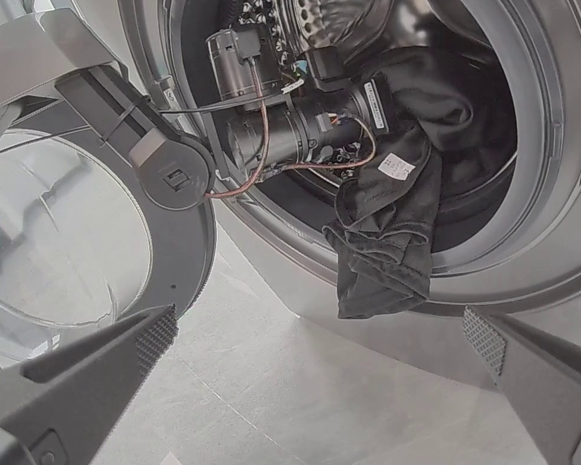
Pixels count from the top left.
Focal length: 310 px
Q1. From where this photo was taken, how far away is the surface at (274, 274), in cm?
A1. Approximately 53.6 centimeters.

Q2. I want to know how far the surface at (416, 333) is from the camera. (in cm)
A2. The surface at (416, 333) sits about 37.8 centimeters away.

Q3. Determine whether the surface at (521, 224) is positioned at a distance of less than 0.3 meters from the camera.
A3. Yes.

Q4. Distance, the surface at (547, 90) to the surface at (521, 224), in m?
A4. Close to 0.090 meters.

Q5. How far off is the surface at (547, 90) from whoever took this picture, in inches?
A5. About 3.9 inches from the camera.

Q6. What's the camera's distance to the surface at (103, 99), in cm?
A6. About 17.7 centimeters.

